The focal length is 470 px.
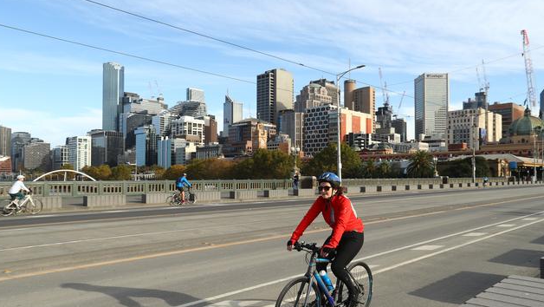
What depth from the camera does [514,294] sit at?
5.35 metres

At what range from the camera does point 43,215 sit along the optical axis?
67.8 ft

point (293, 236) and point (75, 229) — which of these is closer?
point (293, 236)

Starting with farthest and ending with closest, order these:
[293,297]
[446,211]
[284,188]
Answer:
[284,188]
[446,211]
[293,297]

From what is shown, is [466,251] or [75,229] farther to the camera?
[75,229]

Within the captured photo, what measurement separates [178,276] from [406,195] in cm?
3525

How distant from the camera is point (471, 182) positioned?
255 feet

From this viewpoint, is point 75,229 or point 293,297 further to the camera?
point 75,229

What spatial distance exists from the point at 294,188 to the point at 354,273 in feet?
112

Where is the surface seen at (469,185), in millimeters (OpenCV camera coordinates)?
(31573, 5074, 75937)

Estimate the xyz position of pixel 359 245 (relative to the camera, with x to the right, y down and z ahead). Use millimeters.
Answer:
(1045, 1097, 5633)

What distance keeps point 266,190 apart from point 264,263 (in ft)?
87.3

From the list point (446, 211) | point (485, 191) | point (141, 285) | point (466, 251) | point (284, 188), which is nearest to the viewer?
point (141, 285)

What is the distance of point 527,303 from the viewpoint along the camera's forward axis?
498 centimetres

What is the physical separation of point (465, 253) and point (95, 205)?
63.8ft

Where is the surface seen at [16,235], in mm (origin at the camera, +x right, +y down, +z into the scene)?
(-7072, 2263, 13093)

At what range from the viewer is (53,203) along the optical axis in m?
23.0

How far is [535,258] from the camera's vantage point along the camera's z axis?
10211mm

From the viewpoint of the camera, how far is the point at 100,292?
6.92 metres

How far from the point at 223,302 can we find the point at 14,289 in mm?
3247

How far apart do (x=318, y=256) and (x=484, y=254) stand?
710 centimetres

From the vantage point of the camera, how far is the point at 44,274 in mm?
8195

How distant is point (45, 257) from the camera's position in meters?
9.49
